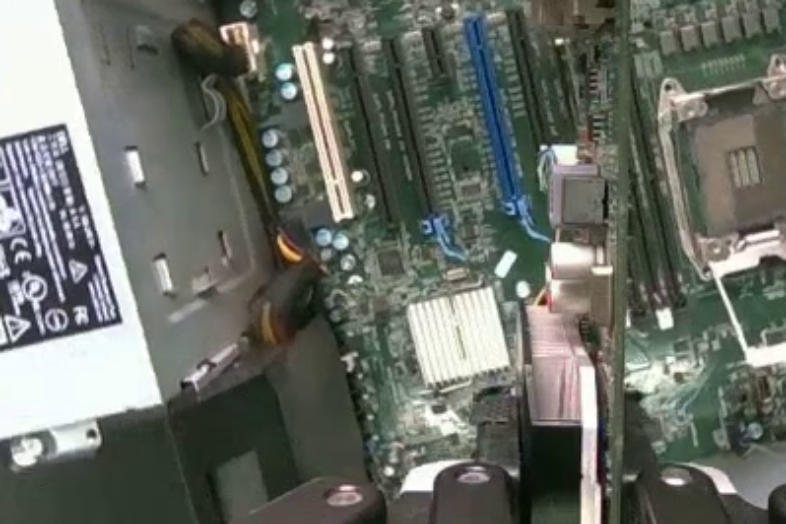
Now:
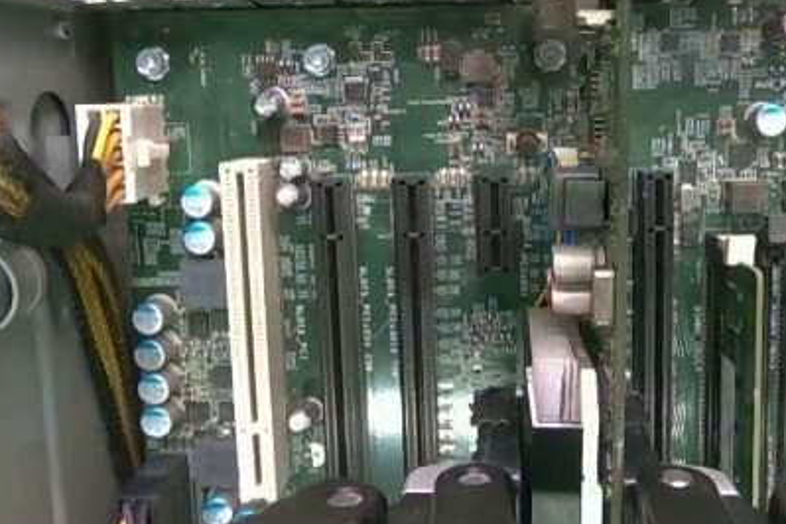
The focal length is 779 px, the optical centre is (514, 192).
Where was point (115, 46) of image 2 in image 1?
[224, 5]
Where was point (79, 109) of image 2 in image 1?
[222, 28]
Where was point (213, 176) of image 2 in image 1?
[290, 59]
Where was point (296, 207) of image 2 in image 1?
[334, 67]
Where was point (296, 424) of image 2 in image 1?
[355, 177]
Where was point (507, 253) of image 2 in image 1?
[447, 69]
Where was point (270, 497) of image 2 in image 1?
[349, 217]
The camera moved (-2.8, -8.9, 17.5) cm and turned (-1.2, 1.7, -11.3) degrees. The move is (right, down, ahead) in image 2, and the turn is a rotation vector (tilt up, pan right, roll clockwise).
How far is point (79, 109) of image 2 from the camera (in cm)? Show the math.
Same point in image 1: (222, 28)
Lens distortion: small
Without the rotation = (222, 28) rotated by (1.2, -1.7, 11.3) degrees = (234, -48)
Disparity in y = -48 - 109 = -157 px
Pixels from centre = -48 - 192 = -240 px
Depth = (focal length * move down - pixels from centre * move ahead) / disparity = (779 * (-8.9) - (-240) * 17.5) / (-157) = (-6933.1 - (-4200)) / (-157) = -2733.1 / (-157) = 17.4 cm
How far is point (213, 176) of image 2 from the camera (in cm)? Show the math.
Same point in image 1: (290, 59)
Lens distortion: small
Without the rotation = (290, 59) rotated by (1.2, -1.7, 11.3) degrees = (296, -3)
Disparity in y = -3 - 176 = -179 px
Pixels from centre = -3 - 192 = -195 px
Depth = (focal length * move down - pixels from centre * move ahead) / disparity = (779 * (-8.9) - (-195) * 17.5) / (-179) = (-6933.1 - (-3412.5)) / (-179) = -3520.6 / (-179) = 19.7 cm
